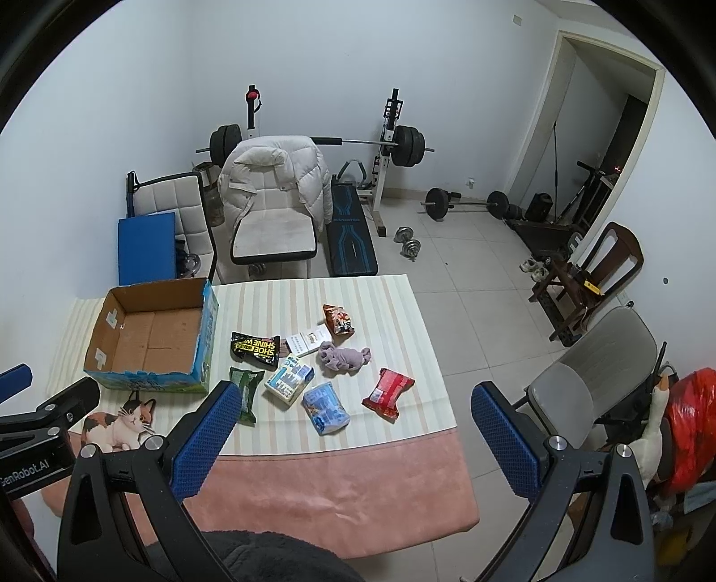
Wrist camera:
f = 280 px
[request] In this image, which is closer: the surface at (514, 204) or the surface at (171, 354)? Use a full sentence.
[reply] Measured from the camera, the closer of the surface at (514, 204) and the surface at (171, 354) is the surface at (171, 354).
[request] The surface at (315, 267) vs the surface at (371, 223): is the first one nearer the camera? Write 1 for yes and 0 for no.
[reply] 1
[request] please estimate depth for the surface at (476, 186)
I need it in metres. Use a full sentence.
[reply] From the lens, the surface at (476, 186) is about 2.43 meters away.
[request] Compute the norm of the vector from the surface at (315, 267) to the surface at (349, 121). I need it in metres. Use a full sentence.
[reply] The Euclidean distance from the surface at (315, 267) to the surface at (349, 121) measures 1.19 meters.
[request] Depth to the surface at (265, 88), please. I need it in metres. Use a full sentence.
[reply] The z-distance from the camera to the surface at (265, 88) is 1.44 meters.
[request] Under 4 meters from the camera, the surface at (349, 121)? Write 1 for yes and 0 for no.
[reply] 1
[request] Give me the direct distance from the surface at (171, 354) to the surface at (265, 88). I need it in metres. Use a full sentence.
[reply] The estimated distance from the surface at (265, 88) to the surface at (171, 354) is 1.89 meters.
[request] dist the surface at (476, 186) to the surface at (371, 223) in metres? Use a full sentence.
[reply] The distance of the surface at (476, 186) from the surface at (371, 223) is about 1.27 meters.
